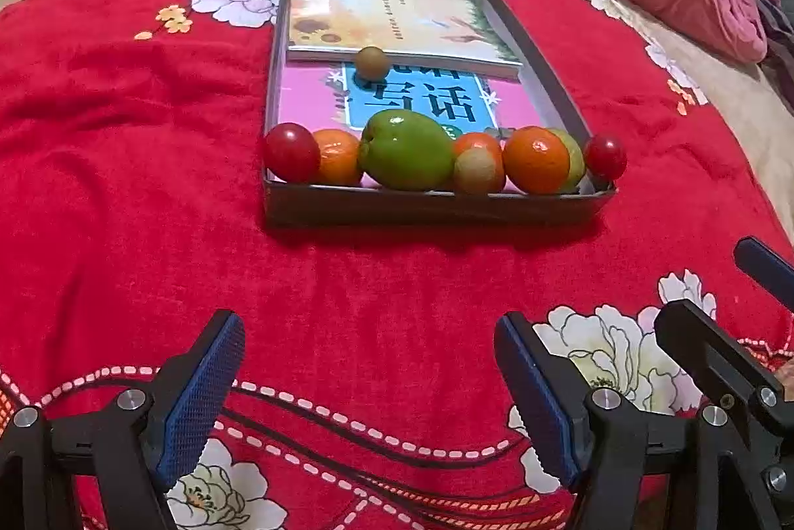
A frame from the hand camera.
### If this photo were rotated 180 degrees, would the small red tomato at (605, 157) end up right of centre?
no

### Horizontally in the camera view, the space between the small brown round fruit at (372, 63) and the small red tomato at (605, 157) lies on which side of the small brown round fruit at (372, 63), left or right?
right

